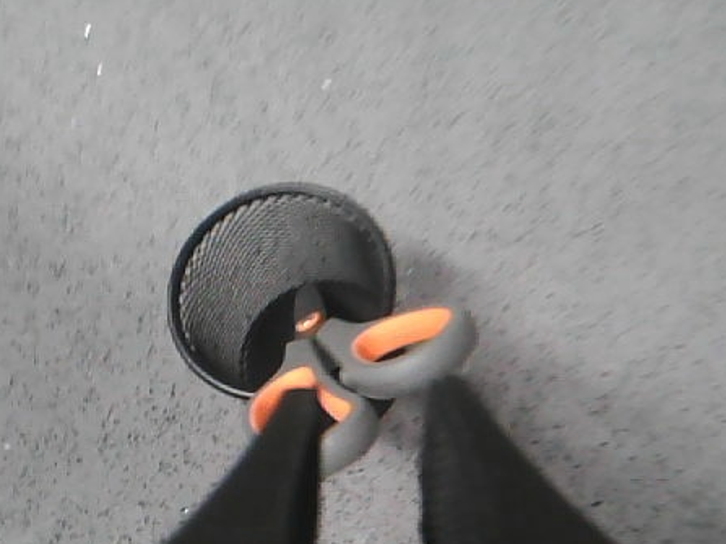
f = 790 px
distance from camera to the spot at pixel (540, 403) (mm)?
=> It's roughly 371 mm from the lens.
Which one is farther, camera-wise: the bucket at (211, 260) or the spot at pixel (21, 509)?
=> The farther one is the spot at pixel (21, 509).
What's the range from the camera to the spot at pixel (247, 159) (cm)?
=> It's 44.5 cm away.
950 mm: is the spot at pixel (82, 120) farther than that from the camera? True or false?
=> false
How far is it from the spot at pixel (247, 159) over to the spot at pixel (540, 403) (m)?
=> roughly 0.206 m
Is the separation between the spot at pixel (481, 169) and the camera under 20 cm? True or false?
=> false
